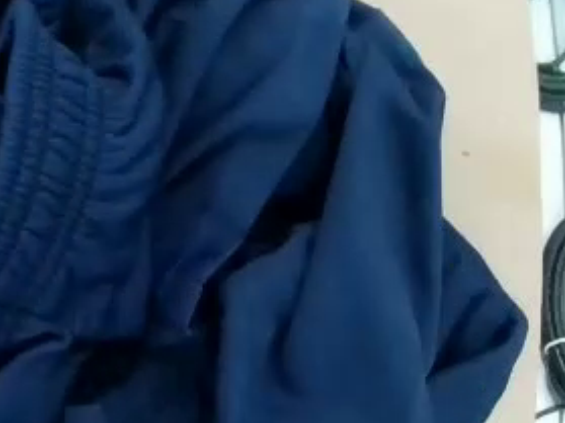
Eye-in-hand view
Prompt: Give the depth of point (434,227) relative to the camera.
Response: 296 millimeters

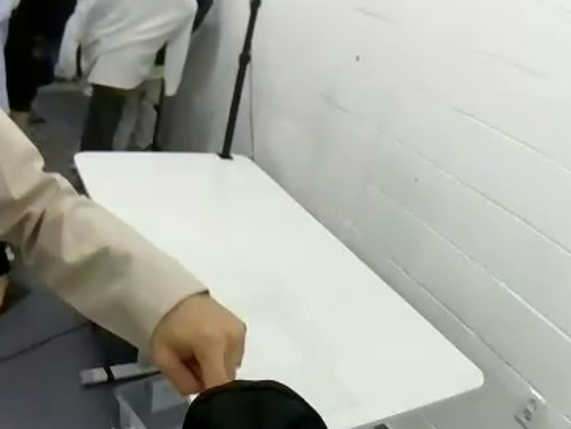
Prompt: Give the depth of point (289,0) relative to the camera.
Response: 2555 millimeters

